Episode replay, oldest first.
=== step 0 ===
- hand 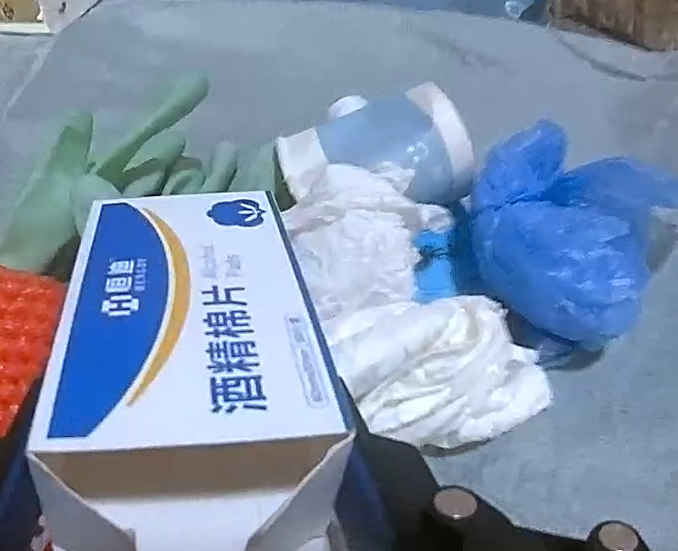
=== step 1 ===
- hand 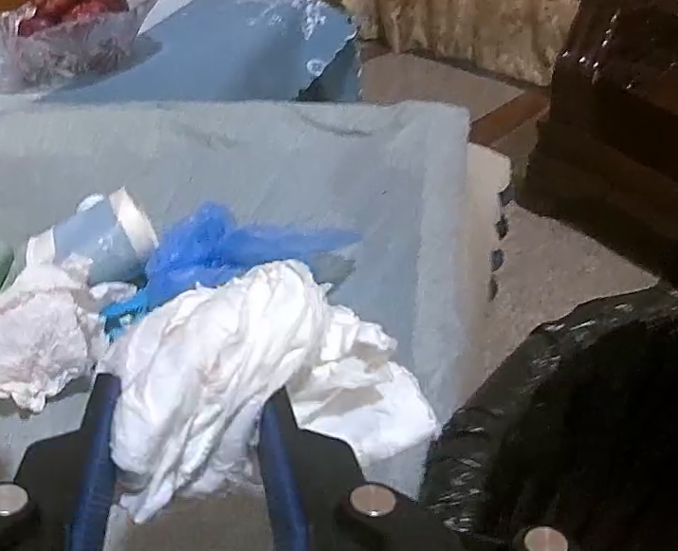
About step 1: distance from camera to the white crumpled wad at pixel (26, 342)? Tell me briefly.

Depth: 23.9 cm.

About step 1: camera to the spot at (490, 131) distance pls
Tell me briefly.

The camera is 165.5 cm from the spot at (490, 131).

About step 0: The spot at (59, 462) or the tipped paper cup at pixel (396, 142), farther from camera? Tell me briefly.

The farther one is the tipped paper cup at pixel (396, 142).

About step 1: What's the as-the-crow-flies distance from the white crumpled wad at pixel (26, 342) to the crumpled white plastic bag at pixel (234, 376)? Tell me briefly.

Roughly 17.6 cm.

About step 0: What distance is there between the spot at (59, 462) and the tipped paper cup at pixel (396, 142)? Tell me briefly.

That's roughly 17.3 cm.

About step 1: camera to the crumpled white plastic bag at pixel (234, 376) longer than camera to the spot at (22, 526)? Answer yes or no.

Yes

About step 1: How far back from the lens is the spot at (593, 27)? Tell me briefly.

Its depth is about 109.1 cm.

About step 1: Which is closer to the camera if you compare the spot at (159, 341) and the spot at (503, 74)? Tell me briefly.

The spot at (159, 341) is closer.

